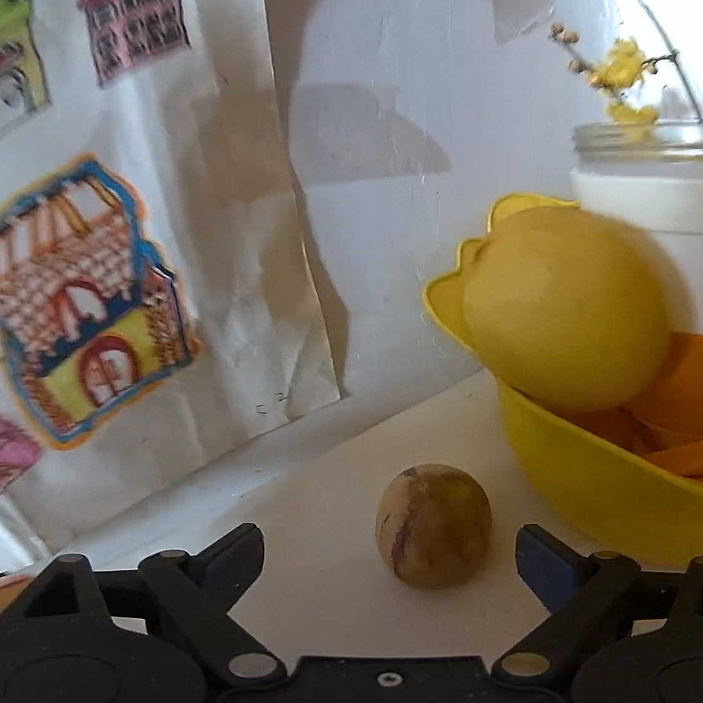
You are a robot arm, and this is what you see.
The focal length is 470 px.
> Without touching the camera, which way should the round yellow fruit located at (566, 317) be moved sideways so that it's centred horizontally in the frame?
left
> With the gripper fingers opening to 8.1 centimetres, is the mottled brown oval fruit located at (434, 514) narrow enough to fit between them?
Yes
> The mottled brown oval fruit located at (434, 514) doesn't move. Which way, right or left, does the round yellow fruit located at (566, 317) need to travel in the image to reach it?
left
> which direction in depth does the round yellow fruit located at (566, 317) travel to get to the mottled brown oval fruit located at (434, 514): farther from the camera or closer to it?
farther
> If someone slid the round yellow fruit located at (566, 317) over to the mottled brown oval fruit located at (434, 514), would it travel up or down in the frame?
down
